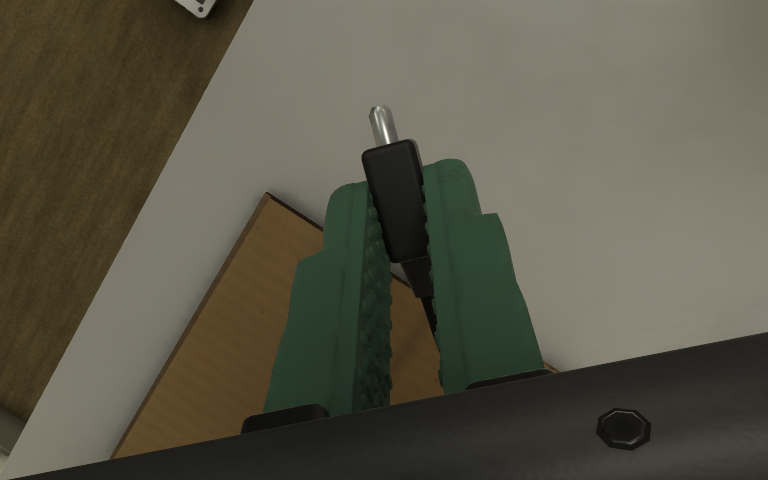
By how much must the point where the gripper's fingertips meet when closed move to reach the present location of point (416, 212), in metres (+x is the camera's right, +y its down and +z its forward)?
(0.002, 0.002, -0.009)

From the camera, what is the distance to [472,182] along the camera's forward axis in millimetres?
136

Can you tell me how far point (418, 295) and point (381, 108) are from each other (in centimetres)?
4.6

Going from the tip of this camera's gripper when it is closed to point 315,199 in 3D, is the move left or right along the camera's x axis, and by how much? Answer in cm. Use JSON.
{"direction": "left", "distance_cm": 3.7}

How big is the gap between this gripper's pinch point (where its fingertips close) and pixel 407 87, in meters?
0.133

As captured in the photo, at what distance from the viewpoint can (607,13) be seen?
25.7cm

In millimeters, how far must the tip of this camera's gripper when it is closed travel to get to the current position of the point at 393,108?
132

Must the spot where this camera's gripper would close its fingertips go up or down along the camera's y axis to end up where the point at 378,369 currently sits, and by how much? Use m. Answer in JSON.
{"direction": "down", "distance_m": 0.031}

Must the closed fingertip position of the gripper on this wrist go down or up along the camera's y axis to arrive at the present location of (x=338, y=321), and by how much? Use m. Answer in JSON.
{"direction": "down", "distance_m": 0.022}

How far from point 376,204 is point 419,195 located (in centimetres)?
1.0

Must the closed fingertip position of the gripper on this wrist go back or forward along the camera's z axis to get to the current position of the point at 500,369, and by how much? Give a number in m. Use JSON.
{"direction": "back", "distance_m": 0.069}

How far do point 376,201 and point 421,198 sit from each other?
0.011 metres

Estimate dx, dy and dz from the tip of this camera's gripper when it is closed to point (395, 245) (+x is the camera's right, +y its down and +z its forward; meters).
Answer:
(-0.003, 0.010, -0.007)

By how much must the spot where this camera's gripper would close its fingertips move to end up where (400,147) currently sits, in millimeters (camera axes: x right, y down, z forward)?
(-2, -13, -12)

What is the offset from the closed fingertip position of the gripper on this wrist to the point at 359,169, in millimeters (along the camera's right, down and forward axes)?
(-17, -24, 129)

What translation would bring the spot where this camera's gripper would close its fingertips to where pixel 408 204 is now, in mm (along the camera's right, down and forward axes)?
(0, 0, -10)

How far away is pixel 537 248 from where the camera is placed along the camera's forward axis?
278mm

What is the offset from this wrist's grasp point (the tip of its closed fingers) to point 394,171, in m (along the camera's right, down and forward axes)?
(-0.003, -0.008, -0.011)

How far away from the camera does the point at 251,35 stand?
0.904 feet

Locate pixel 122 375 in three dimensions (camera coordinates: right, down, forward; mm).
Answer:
(-134, 69, 315)
